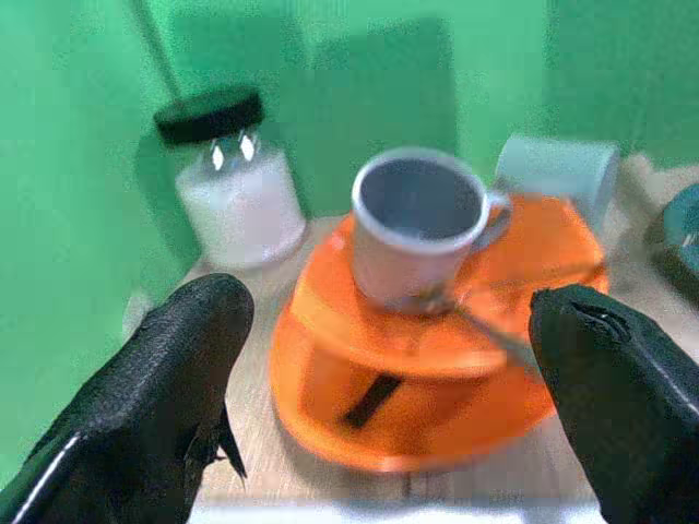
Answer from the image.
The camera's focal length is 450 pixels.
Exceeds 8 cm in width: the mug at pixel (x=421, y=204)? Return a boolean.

True

